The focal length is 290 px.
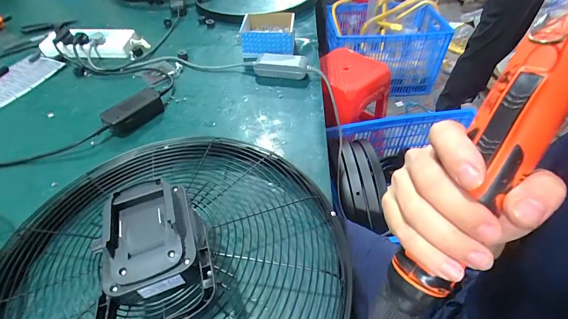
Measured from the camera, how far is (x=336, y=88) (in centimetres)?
103.8

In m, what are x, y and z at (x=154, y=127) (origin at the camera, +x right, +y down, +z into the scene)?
(-0.267, -0.067, 0.608)

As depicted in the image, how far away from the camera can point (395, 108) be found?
1681mm

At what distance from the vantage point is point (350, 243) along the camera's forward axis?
22.49 inches

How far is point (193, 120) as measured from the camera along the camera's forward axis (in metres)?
0.601

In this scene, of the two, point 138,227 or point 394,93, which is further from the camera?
point 394,93

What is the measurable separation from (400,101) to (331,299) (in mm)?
1531

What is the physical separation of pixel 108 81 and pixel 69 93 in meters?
0.087

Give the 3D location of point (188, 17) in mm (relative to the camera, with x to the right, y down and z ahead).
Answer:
(-326, -484, 1002)

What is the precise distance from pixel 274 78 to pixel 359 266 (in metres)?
0.442

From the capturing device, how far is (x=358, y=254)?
1.837 ft

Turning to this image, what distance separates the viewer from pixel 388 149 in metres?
1.175

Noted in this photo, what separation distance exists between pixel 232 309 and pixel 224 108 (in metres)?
0.408

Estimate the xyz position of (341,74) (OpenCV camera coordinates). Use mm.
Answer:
(217, -321, 1109)

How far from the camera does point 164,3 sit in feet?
3.388

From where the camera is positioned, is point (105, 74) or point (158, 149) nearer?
point (158, 149)

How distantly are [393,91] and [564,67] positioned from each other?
1.602 metres

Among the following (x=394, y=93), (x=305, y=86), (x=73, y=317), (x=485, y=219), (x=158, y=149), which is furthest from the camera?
(x=394, y=93)

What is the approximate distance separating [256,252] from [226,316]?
0.286ft

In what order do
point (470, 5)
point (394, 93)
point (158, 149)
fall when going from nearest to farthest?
point (158, 149) → point (394, 93) → point (470, 5)

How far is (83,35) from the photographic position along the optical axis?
29.76 inches

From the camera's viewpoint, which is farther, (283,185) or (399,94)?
(399,94)

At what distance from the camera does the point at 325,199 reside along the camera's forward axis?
0.458 m
